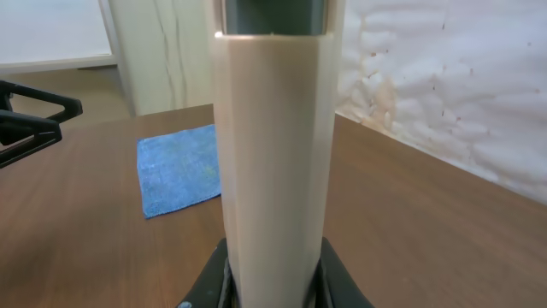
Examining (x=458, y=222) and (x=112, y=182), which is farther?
(x=112, y=182)

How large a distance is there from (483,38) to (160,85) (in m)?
1.40

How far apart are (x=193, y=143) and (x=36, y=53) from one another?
3.183ft

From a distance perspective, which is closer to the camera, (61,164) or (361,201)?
(361,201)

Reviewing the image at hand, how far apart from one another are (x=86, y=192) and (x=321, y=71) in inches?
20.03

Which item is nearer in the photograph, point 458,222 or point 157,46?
point 458,222

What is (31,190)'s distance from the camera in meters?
0.47

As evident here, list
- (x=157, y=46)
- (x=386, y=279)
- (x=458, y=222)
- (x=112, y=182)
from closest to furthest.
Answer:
(x=386, y=279), (x=458, y=222), (x=112, y=182), (x=157, y=46)

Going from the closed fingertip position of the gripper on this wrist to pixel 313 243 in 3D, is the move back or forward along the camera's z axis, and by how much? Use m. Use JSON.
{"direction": "back", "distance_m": 0.023}

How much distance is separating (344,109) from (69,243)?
61.3 cm

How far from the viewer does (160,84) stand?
1464 millimetres

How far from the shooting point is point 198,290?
2.69 inches

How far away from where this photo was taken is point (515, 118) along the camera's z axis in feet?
1.28

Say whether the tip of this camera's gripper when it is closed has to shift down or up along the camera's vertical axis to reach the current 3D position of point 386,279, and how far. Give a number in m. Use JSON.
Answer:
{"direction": "down", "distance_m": 0.092}

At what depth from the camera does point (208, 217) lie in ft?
1.26

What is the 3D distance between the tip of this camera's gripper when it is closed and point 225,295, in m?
0.03

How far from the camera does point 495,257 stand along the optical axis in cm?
30.4

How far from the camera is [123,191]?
45.0cm

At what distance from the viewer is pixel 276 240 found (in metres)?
0.07

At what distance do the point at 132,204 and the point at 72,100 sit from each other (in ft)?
0.61

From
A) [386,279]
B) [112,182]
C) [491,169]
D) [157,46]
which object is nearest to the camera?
[386,279]

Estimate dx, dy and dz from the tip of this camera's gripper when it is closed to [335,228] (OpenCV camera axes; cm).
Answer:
(8.0, 5.7, 25.8)

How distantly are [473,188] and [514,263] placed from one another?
0.14 m

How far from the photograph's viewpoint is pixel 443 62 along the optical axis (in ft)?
1.53

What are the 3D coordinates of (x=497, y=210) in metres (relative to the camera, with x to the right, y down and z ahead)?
(0.299, 0.073, 0.370)

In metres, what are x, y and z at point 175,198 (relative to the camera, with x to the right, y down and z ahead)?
(-0.146, 0.063, 0.423)

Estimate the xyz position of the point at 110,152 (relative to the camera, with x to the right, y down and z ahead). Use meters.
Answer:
(-0.337, -0.007, 0.583)
